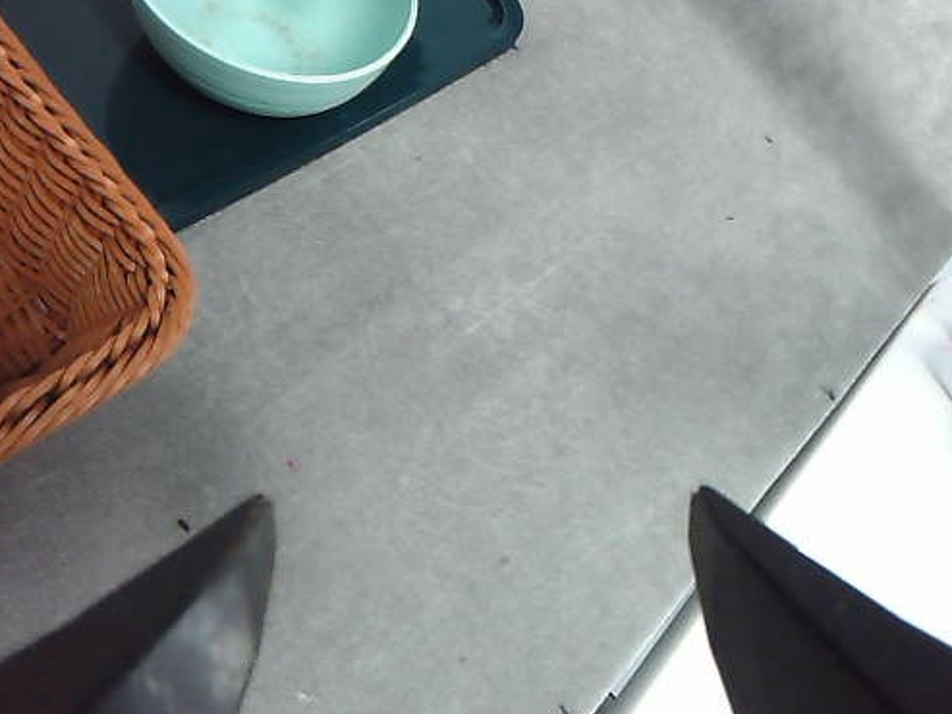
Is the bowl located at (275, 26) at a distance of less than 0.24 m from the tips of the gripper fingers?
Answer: no
